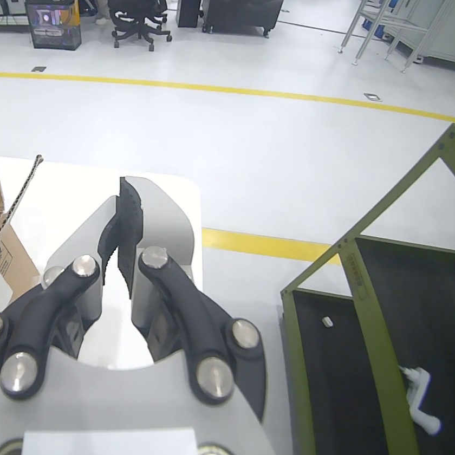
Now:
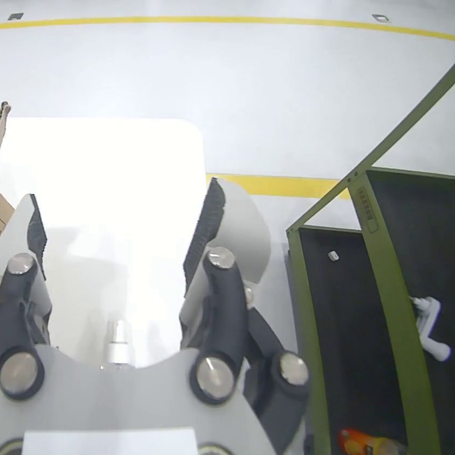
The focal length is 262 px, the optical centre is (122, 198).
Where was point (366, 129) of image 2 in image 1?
[358, 198]
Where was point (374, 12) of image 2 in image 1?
[366, 91]
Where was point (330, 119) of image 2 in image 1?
[323, 186]
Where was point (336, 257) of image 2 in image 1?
[330, 323]
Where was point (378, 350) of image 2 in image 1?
[372, 424]
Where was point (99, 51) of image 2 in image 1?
[111, 106]
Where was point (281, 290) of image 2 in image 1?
[275, 355]
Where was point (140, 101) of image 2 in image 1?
[144, 154]
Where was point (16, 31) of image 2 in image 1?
[38, 82]
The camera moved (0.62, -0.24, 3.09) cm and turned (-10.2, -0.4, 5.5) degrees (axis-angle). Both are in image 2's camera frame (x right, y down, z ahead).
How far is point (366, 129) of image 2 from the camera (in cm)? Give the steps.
Same point in image 1: (358, 198)
Lens distortion: too large to triangulate
Depth ≈ 125.2 cm
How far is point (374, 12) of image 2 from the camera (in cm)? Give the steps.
Same point in image 1: (366, 91)
Lens distortion: too large to triangulate
Depth ≈ 182.5 cm
